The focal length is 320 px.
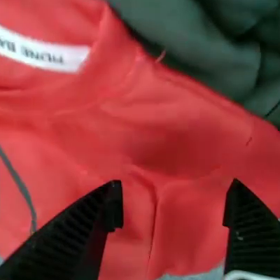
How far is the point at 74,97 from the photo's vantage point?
0.501 ft

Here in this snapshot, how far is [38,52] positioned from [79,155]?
0.183 ft

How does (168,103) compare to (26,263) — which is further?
(168,103)

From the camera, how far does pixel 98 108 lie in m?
0.155

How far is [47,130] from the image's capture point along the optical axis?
0.162m

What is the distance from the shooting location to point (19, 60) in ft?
0.479

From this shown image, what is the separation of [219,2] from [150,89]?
0.047 m

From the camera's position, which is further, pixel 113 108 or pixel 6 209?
pixel 6 209

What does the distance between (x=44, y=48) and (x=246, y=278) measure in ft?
0.394

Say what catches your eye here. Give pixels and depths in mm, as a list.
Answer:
- red shirt (130, 135): 159 mm

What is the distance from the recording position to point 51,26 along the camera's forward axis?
0.139m

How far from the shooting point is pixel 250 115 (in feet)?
0.509

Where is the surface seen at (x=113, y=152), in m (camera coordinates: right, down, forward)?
(-0.014, 0.006, 0.168)

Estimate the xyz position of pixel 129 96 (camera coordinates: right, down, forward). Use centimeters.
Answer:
(-0.5, -2.1, 15.0)

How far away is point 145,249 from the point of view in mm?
192

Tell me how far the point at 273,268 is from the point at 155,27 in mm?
102

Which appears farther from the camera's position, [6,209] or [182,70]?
[6,209]

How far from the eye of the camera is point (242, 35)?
0.144 meters
